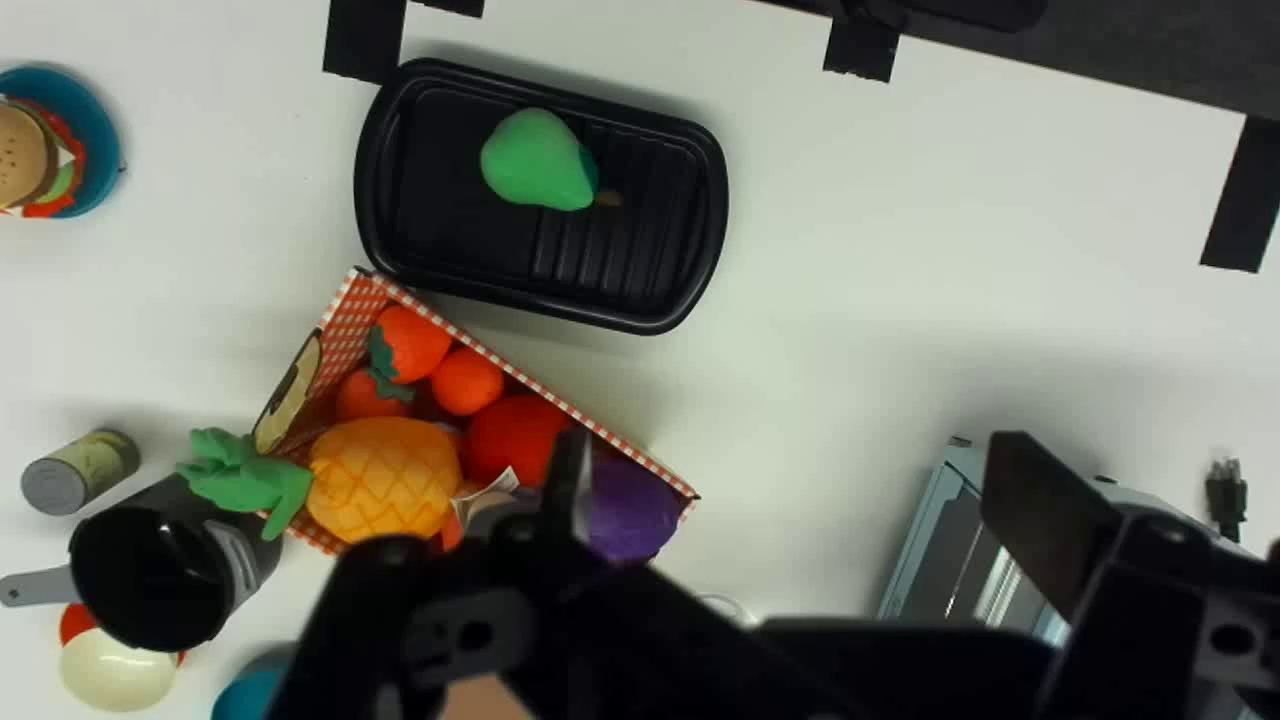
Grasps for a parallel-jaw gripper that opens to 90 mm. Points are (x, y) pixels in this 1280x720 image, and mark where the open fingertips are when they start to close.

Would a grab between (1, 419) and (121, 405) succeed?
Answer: No

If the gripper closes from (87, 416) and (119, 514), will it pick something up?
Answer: No

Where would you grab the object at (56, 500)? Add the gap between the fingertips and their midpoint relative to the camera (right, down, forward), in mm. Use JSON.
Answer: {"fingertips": [[69, 419], [80, 516]], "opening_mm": 77, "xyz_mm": [-416, 78, 537]}

